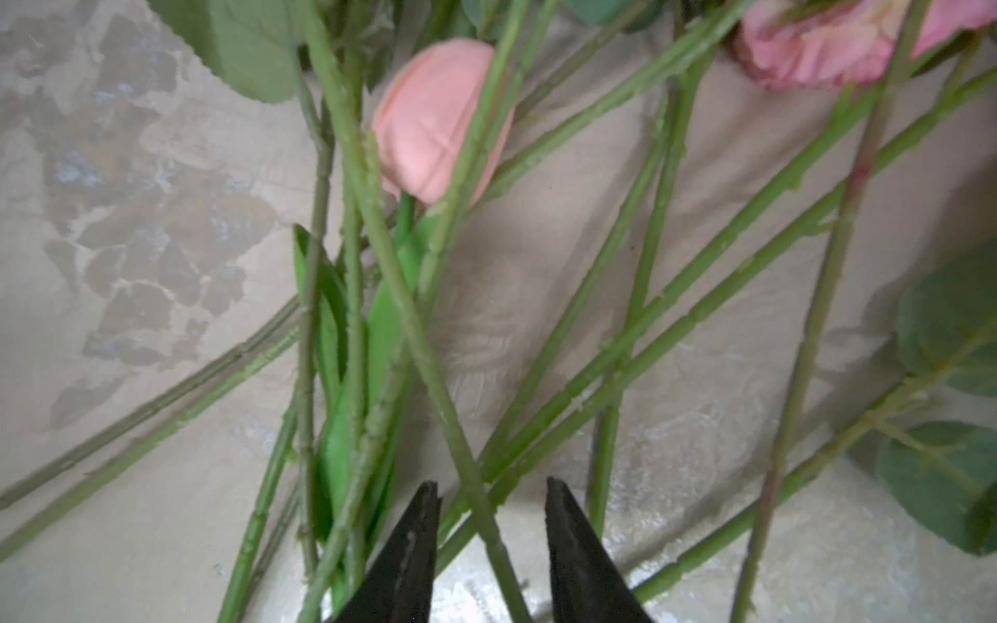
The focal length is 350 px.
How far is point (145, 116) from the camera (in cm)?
14.7
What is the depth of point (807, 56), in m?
0.108
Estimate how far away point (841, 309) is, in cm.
12.4
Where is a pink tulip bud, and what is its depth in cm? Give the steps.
Location: (437, 118)
Edge pixels: (382, 99), (467, 129)
Size in pixels = √((467 - 382)² + (129 - 99)²) = 90 px
Actual size ≈ 2.2 cm
Distance = focal length · actual size / size in pixels = 350 · 2.2 / 90 = 8.6 cm
